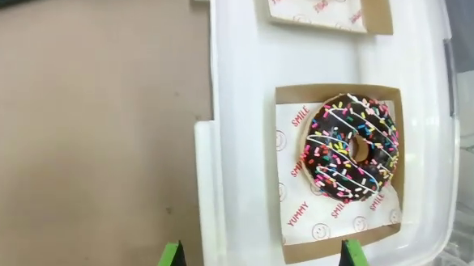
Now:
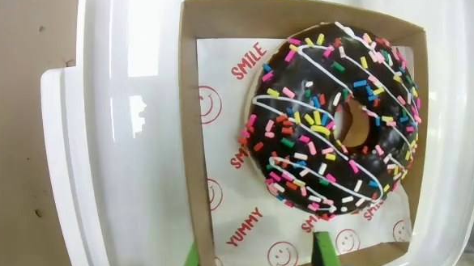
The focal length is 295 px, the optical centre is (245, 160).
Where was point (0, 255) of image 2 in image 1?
[134, 244]
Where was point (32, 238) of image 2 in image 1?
[170, 228]
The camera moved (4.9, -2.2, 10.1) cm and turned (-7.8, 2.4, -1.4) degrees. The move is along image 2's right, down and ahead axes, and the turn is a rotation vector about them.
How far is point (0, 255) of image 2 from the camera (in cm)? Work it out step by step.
Same point in image 1: (134, 244)
Lens distortion: too large to triangulate
Depth ≈ 13.1 cm
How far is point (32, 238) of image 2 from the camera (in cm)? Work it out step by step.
Same point in image 1: (170, 228)
Lens distortion: too large to triangulate
Depth ≈ 13.4 cm
